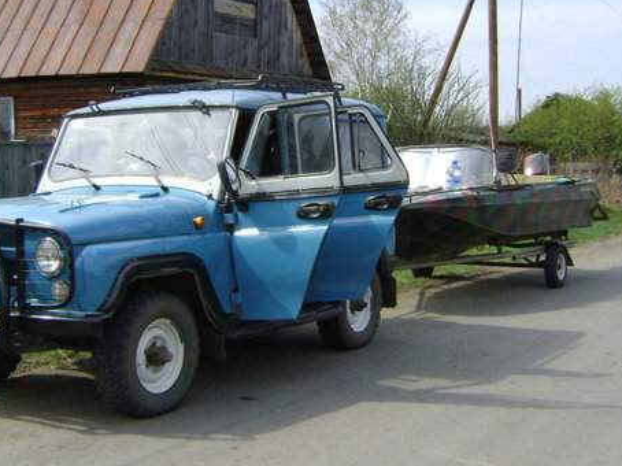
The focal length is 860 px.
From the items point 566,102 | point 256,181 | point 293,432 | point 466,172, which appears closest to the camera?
point 293,432

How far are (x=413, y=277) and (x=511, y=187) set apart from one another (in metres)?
2.31

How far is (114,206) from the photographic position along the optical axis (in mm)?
5725

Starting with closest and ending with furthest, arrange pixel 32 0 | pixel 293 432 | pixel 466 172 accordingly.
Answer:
pixel 293 432 → pixel 466 172 → pixel 32 0

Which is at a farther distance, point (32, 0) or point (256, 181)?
point (32, 0)

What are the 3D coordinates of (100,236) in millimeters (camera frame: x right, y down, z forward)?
(-1313, 21, 5376)

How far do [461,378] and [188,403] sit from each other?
2190mm

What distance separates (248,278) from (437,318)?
380 cm

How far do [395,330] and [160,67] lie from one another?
1233cm

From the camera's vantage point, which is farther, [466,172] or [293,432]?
[466,172]

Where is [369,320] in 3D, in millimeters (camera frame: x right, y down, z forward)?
(544, 812, 8041)

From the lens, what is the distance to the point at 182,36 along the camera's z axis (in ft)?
66.3

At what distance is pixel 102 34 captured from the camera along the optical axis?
19.2 metres

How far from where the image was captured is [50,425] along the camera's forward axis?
5.55 m

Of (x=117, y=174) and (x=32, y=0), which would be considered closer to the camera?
(x=117, y=174)

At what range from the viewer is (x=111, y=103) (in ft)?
23.8

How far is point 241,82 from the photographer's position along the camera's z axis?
6.92 meters

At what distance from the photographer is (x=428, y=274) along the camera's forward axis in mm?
12469

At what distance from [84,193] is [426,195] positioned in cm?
502

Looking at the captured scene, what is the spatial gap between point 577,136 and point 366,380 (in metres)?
25.8

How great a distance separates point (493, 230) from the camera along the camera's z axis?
1044 centimetres

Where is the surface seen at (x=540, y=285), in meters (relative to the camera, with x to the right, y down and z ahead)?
(3.29, 0.75, 12.33)

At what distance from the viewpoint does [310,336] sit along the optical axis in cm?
861
